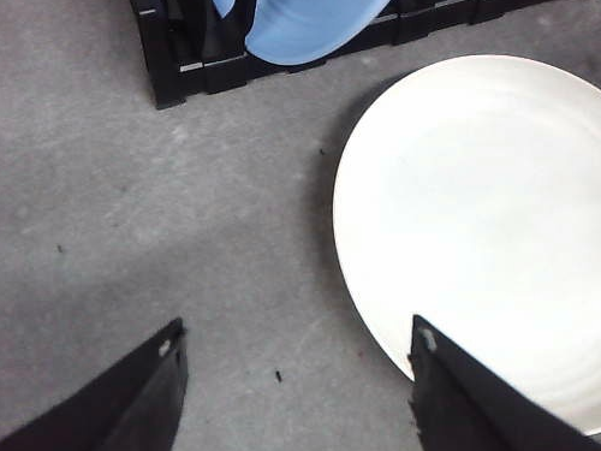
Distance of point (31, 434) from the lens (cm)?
8.0cm
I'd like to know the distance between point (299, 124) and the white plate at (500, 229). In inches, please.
5.1in
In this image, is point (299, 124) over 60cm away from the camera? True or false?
false
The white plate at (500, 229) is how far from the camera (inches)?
12.1in
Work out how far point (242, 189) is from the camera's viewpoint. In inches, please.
11.8in
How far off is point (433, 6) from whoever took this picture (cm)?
32.4cm
